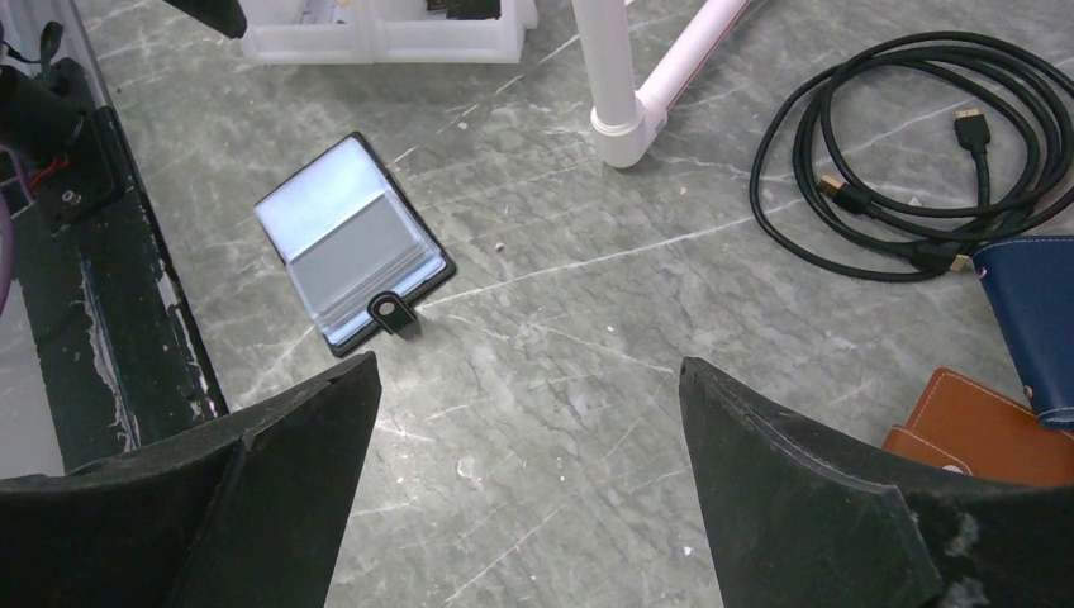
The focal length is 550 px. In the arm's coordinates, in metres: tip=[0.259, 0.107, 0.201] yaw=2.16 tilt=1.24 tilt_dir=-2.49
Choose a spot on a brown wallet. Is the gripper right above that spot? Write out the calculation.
Brown wallet: pixel (972, 433)
Where the gripper would land: (603, 445)
Error right in the image ≈ 0.188 m
Error up in the image ≈ -0.001 m
Image right, in the arm's axes = (cos(yaw), sin(yaw)) = (cos(2.16), sin(2.16)) = (-0.556, 0.831)
Image up, in the arm's axes = (-sin(yaw), cos(yaw)) = (-0.831, -0.556)
Move = error right × image right + error up × image up = 0.188 × (-0.556, 0.831) + (-0.001) × (-0.831, -0.556) = (-0.104, 0.157) m
Target = tip + move = (0.259, 0.107) + (-0.104, 0.157) = (0.155, 0.264) m
Length of the move = √((-0.104)² + 0.157²) = 0.188 m
Lined up (within 0.02 m)? 0.188 ≥ 0.02, so no
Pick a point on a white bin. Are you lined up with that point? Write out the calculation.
White bin: pixel (303, 31)
Where the gripper would land: (603, 445)
Error right in the image ≈ -0.221 m
Error up in the image ≈ 0.320 m
Image right, in the arm's axes = (cos(yaw), sin(yaw)) = (cos(2.16), sin(2.16)) = (-0.556, 0.831)
Image up, in the arm's axes = (-sin(yaw), cos(yaw)) = (-0.831, -0.556)
Move = error right × image right + error up × image up = -0.221 × (-0.556, 0.831) + 0.320 × (-0.831, -0.556) = (-0.143, -0.362) m
Target = tip + move = (0.259, 0.107) + (-0.143, -0.362) = (0.116, -0.255) m
Length of the move = √((-0.143)² + (-0.362)²) = 0.389 m
Lined up (within 0.02 m)? 0.389 ≥ 0.02, so no
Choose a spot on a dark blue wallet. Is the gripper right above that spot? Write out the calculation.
Dark blue wallet: pixel (1023, 265)
Where the gripper would land: (603, 445)
Error right in the image ≈ 0.232 m
Error up in the image ≈ 0.087 m
Image right, in the arm's axes = (cos(yaw), sin(yaw)) = (cos(2.16), sin(2.16)) = (-0.556, 0.831)
Image up, in the arm's axes = (-sin(yaw), cos(yaw)) = (-0.831, -0.556)
Move = error right × image right + error up × image up = 0.232 × (-0.556, 0.831) + 0.087 × (-0.831, -0.556) = (-0.201, 0.144) m
Target = tip + move = (0.259, 0.107) + (-0.201, 0.144) = (0.058, 0.251) m
Length of the move = √((-0.201)² + 0.144²) = 0.247 m
Lined up (within 0.02 m)? 0.247 ≥ 0.02, so no
